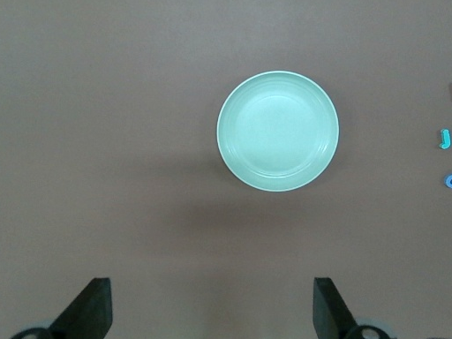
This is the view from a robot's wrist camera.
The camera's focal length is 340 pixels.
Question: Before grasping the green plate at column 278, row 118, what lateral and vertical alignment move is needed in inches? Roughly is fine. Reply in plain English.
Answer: 3 inches right and 3 inches up to line up with the green plate.

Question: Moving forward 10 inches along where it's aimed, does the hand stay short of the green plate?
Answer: Yes

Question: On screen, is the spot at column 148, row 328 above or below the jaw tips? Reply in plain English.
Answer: In the frame, the spot at column 148, row 328 is below the jaw tips.

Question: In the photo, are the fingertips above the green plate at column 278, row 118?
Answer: No.

